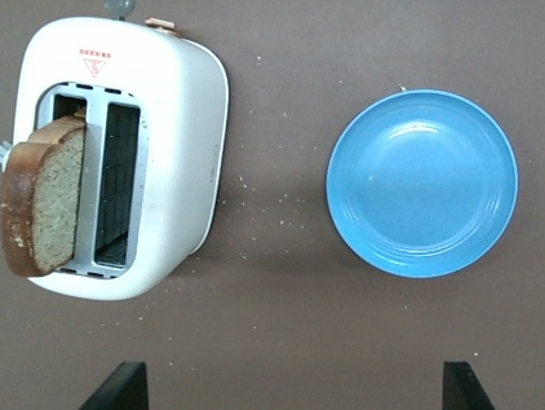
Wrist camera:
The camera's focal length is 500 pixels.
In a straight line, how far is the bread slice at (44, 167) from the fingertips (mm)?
About 250 mm.

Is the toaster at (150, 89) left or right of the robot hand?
Left.

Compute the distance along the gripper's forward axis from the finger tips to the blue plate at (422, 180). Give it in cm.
About 37.7 cm.

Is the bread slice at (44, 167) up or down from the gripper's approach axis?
Up.

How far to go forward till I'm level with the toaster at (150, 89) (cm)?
About 21.8 cm.

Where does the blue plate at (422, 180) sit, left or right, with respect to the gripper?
Right.

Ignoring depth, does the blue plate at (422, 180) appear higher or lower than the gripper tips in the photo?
Higher.

